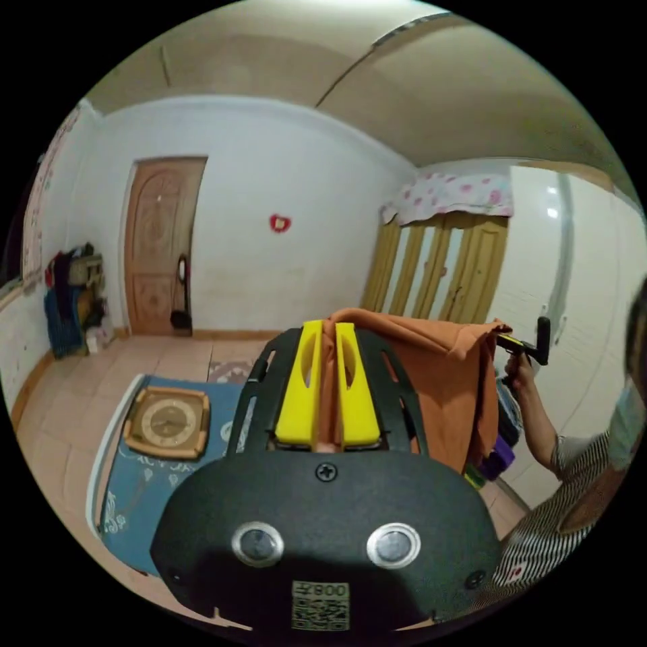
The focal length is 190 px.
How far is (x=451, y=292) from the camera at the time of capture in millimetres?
2191

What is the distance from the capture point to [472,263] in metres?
1.919

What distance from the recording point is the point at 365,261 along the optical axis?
3.696 m

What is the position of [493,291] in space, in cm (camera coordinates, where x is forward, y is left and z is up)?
(166.6, -194.4, 43.2)

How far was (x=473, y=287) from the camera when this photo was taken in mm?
1904

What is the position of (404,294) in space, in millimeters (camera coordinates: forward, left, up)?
(2962, -1303, 571)

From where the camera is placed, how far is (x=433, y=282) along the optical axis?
8.106 ft

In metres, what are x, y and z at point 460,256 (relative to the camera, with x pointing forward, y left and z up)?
(2.075, -1.815, 0.972)

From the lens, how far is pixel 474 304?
73.98 inches

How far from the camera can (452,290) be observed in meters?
2.173

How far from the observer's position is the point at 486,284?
5.753ft

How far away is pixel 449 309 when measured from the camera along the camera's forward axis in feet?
7.226
